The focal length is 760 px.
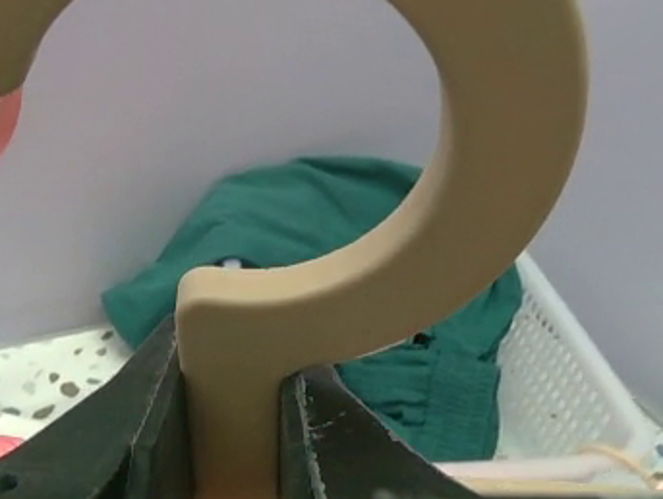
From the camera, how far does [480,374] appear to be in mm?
582

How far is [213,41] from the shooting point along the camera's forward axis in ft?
2.08

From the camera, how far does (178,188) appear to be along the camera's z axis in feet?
2.26

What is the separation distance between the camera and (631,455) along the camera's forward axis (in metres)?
0.48

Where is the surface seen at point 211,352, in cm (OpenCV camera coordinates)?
(-1.7, 1.4, 10.6)

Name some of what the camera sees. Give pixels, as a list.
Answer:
- tan hanger (424, 0)

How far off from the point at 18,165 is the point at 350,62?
1.033 feet

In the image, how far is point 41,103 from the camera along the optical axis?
0.59m

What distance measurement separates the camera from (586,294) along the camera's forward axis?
795mm

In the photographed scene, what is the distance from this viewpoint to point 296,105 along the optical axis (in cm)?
70.4

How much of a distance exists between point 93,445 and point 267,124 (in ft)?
2.07

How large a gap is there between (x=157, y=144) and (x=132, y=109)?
41mm

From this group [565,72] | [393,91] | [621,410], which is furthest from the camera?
[393,91]

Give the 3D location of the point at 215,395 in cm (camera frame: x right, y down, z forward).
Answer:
(-1.7, 2.1, 11.1)

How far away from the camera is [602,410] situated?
540mm

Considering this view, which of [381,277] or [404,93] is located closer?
[381,277]

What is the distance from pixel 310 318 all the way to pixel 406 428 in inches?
19.49

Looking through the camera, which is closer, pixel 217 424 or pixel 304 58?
pixel 217 424
